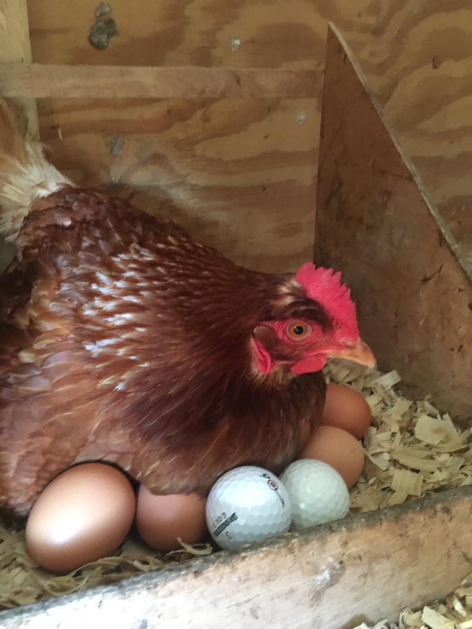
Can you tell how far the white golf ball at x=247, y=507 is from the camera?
44.0 centimeters

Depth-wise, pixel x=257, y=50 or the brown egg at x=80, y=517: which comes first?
the brown egg at x=80, y=517

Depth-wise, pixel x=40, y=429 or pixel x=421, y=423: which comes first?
pixel x=40, y=429

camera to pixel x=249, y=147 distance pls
59.6 centimeters

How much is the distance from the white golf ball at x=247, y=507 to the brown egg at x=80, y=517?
8.1 centimeters

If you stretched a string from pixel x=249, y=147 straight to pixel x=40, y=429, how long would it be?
24.6 centimeters

